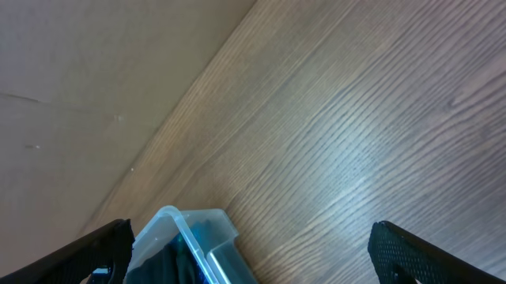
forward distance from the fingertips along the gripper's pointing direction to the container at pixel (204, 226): 26 cm
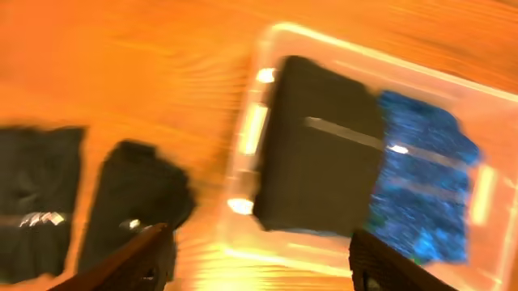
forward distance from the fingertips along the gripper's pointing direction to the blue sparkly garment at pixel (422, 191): 22 cm
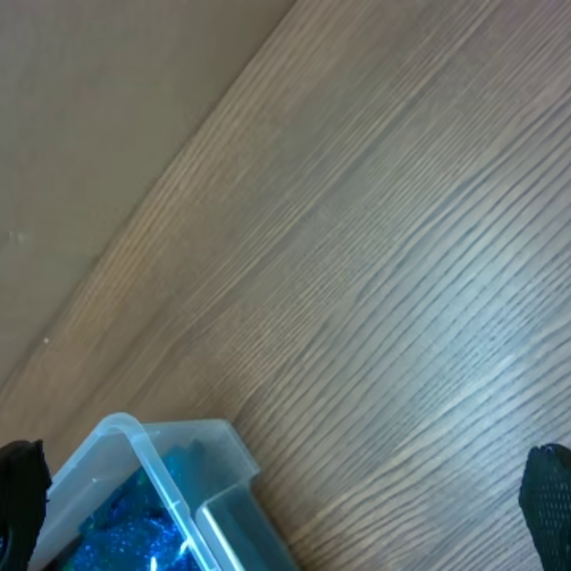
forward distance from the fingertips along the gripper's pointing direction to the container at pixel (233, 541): 20 cm
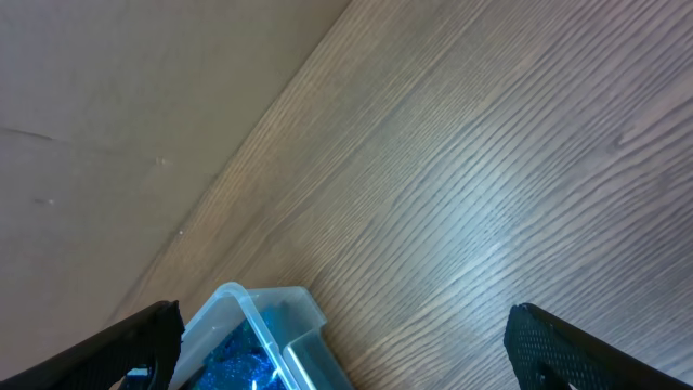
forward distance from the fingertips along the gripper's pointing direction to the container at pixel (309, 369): 20 cm
